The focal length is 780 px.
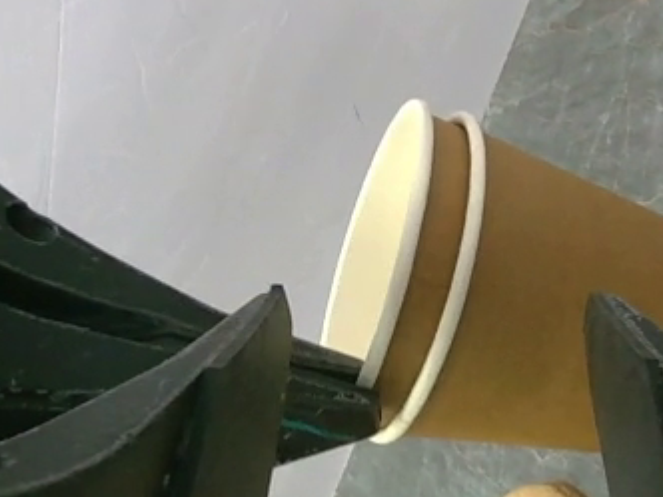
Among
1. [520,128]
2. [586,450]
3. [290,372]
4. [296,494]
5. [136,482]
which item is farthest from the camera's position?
[296,494]

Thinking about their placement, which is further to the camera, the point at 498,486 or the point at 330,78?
the point at 330,78

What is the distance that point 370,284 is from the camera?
0.236m

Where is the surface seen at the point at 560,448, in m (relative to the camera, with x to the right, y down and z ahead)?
(0.060, 0.052, 0.201)

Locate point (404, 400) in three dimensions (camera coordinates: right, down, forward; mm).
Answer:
(17, 33, 175)

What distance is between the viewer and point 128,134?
0.471m

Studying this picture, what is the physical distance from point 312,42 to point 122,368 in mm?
359

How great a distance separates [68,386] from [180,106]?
0.356 meters

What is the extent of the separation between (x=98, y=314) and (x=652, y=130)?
22.3cm

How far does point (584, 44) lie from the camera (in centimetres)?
34.7

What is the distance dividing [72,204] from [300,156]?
13.5 cm

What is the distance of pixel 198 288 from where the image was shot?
20.31 inches

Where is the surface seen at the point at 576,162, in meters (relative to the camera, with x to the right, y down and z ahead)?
(0.107, -0.038, 0.331)

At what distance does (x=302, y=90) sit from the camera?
0.480 m

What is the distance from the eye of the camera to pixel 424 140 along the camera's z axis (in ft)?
0.573

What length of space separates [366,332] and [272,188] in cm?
28.1

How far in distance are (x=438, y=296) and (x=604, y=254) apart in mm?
44

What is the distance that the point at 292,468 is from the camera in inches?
23.90

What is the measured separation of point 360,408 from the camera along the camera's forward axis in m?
0.169

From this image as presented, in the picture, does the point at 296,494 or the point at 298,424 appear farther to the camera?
the point at 296,494

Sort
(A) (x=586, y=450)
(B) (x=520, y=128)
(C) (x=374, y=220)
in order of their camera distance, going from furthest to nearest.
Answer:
(B) (x=520, y=128) → (C) (x=374, y=220) → (A) (x=586, y=450)

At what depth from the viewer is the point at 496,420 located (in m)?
0.183

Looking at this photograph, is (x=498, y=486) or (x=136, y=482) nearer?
(x=136, y=482)
